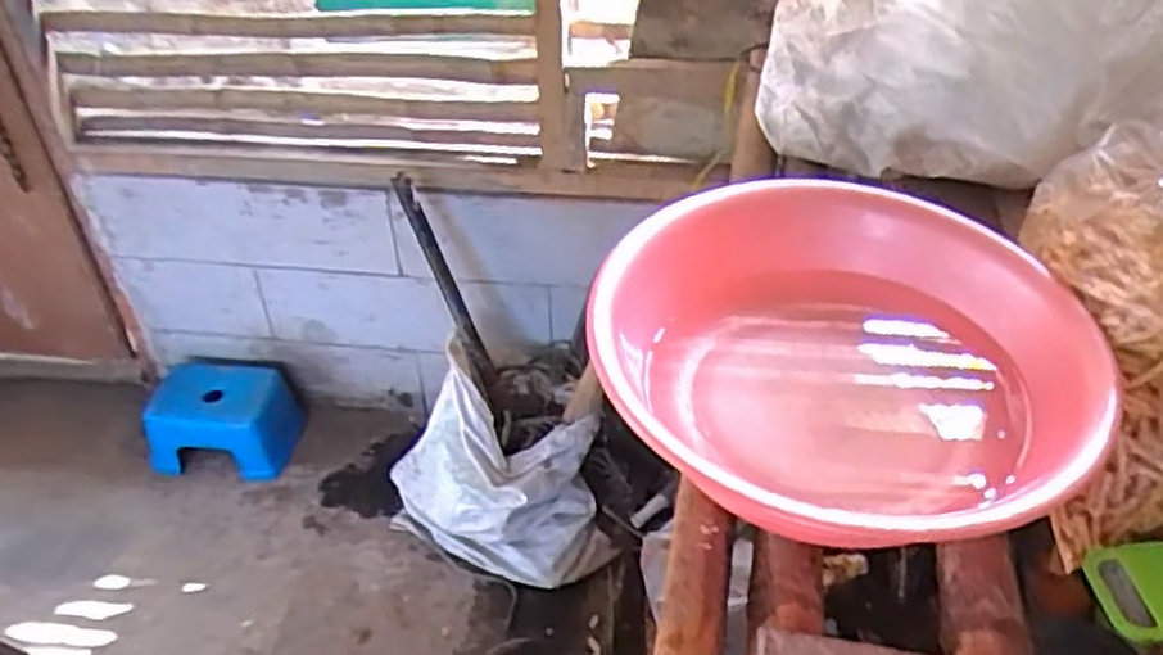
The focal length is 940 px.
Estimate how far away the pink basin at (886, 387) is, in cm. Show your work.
Opposite edges: (590, 360), (1115, 360)
Real size ≈ 44.9 cm
Size in the image = 1115 - 590 = 525 px
Distance from the camera = focal length · real size / size in the image = 940 · 44.9 / 525 = 80.4 cm
